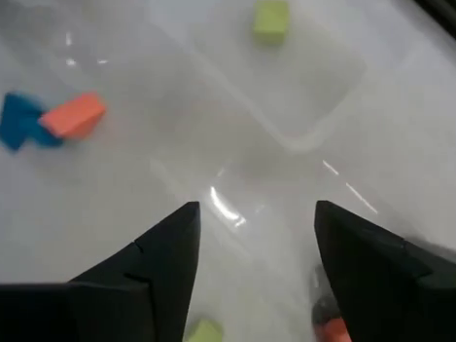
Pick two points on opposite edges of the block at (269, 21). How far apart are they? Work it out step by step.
Physical size ≈ 3.1 cm
Endpoints: (254, 21), (289, 21)
Size in pixels = 289 - 254 = 35 px
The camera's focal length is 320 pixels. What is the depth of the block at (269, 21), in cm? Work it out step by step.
Distance = focal length * physical size / size in pixels = 320 * 3.1 / 35 = 28.3 cm
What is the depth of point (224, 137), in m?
0.326
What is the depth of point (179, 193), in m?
0.333
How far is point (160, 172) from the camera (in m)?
0.335
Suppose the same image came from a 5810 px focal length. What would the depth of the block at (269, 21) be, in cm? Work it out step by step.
Distance = focal length * physical size / size in pixels = 5810 * 3.1 / 35 = 514.6 cm
